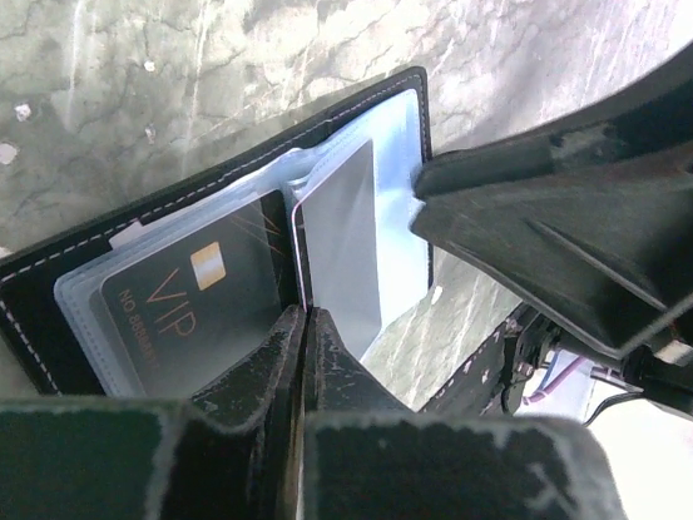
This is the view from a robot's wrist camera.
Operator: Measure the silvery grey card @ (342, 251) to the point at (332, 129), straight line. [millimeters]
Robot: Roughly 40 mm.
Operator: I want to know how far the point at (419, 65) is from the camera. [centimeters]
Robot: I'd estimate 18.7 cm.
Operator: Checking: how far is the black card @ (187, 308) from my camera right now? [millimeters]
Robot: That's 123 mm.
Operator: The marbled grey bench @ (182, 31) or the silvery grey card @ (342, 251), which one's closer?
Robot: The marbled grey bench, by the look of it.
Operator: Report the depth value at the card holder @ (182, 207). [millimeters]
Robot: It's roughly 121 mm from the lens.
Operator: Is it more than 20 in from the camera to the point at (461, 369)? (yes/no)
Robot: no
